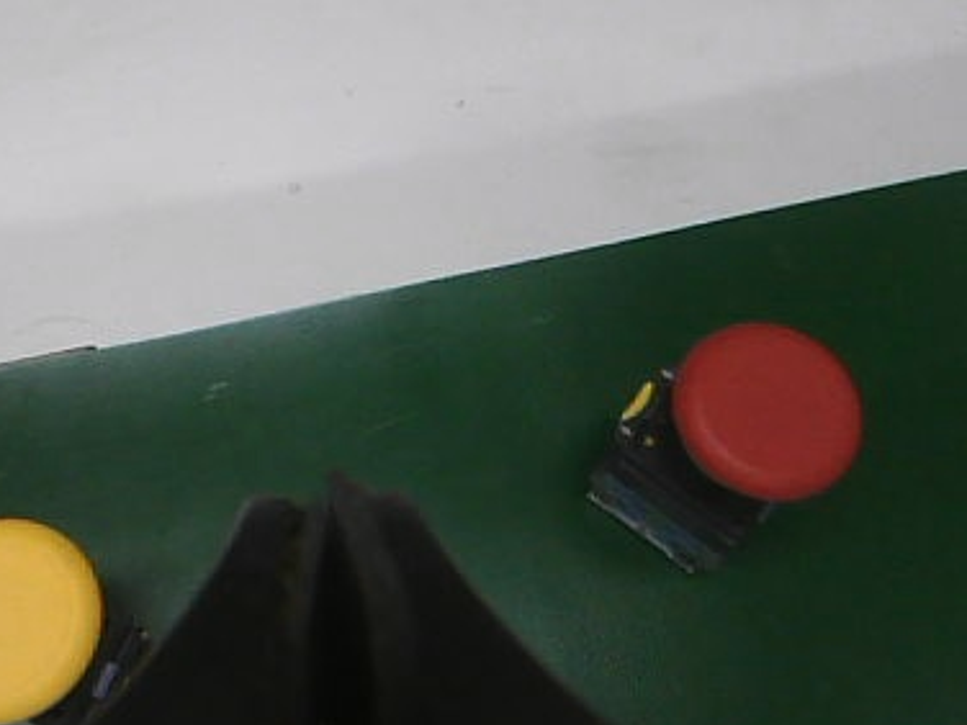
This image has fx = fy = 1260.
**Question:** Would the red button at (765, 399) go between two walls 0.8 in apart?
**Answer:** No

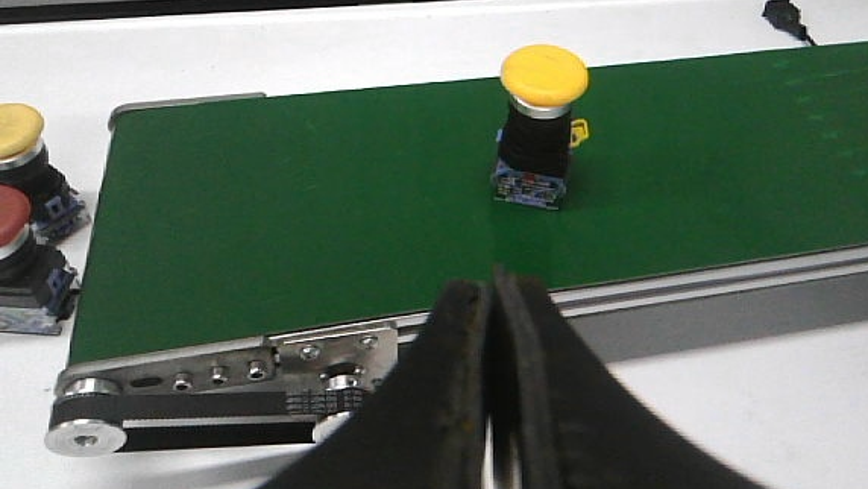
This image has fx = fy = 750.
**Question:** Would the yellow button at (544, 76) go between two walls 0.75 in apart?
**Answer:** No

